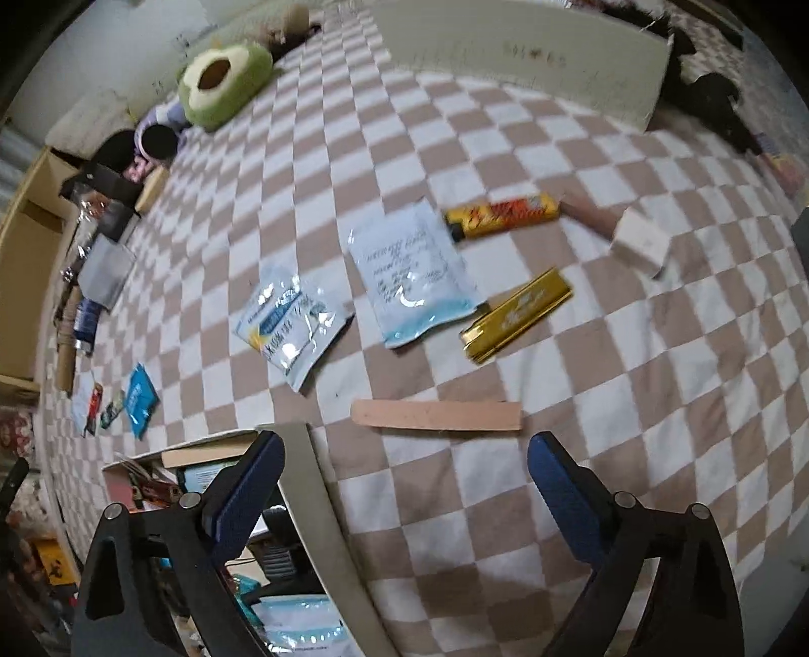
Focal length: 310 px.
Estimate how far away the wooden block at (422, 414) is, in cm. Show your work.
Physical size: about 9.6 cm
Opposite edges: (350, 414), (520, 416)
Apparent size = sqrt((520 - 350)^2 + (416 - 414)^2) = 170 px
Distance = focal length * physical size / apparent size = 310 * 9.6 / 170 = 17.5 cm
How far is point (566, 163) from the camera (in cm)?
19.6
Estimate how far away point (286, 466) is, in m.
0.154
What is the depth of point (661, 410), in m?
0.144
